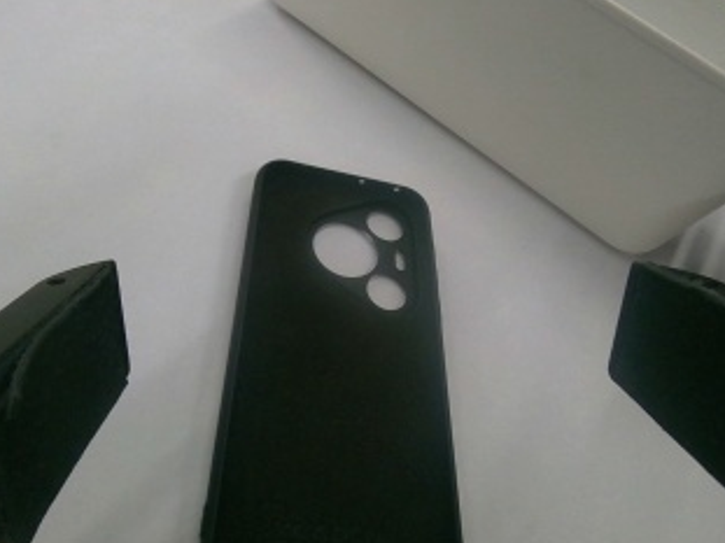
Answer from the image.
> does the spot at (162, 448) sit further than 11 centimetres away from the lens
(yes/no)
Yes
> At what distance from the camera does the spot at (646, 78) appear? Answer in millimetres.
219 millimetres
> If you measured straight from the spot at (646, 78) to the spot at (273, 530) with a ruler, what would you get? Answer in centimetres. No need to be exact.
22 centimetres
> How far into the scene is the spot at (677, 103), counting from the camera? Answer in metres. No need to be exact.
0.22 metres
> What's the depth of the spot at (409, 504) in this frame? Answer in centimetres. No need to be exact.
16 centimetres
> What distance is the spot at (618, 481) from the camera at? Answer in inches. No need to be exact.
8 inches
